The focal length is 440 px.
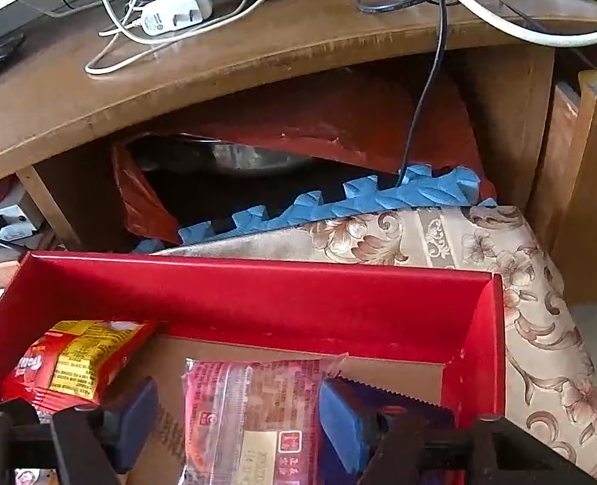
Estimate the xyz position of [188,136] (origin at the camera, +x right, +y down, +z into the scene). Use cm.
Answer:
(-9.1, -9.1, 35.9)

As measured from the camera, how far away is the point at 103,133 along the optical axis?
244 mm

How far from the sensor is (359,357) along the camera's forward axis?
0.778ft

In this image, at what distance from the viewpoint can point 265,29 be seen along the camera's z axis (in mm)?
267

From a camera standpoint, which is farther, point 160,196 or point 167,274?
point 160,196

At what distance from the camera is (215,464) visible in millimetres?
146

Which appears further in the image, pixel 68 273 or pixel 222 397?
pixel 68 273

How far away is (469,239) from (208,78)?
18.6cm

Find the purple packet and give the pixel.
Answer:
(396, 408)

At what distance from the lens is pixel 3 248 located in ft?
0.96

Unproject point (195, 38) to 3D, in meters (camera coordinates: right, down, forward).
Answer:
(-0.068, -0.146, 0.282)

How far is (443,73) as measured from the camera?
43.1 centimetres

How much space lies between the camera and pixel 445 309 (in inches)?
7.95

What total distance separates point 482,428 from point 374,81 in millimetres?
341

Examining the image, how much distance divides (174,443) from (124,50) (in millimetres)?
286

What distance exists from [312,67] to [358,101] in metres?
0.12

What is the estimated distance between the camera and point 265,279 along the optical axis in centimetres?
21.4
